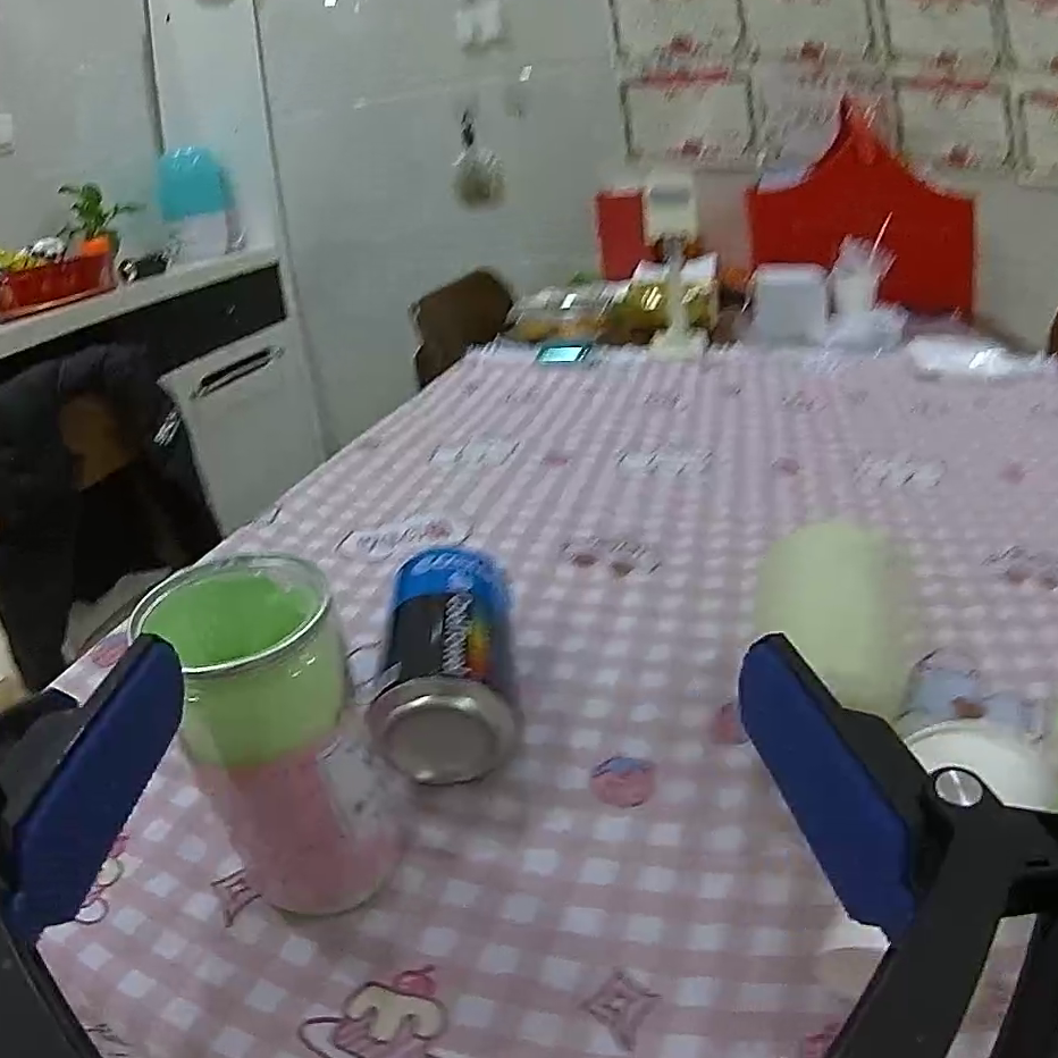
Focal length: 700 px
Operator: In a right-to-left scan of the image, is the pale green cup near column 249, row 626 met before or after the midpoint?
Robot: after
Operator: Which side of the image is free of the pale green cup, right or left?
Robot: right
